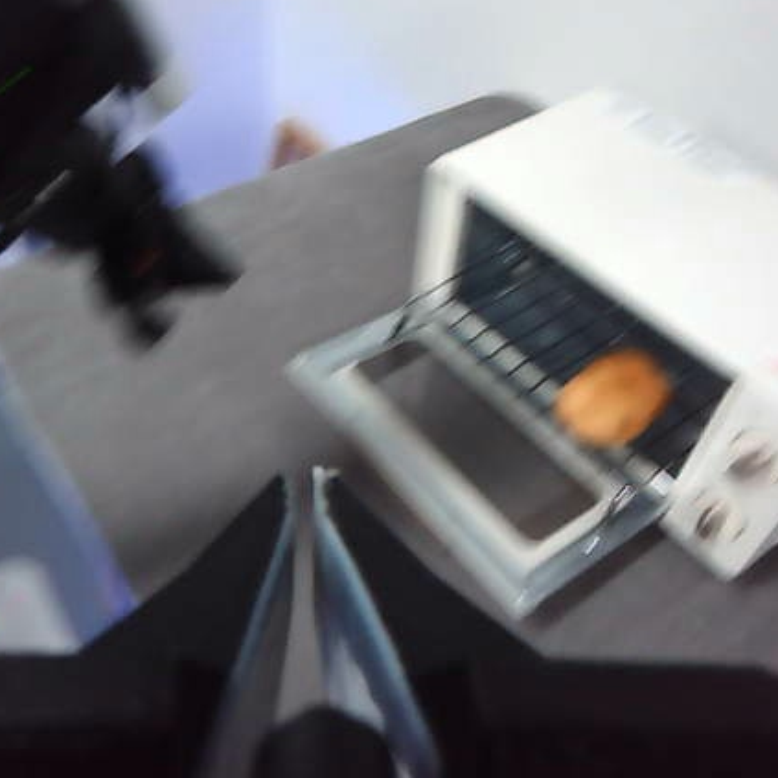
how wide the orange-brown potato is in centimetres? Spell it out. Eight centimetres.
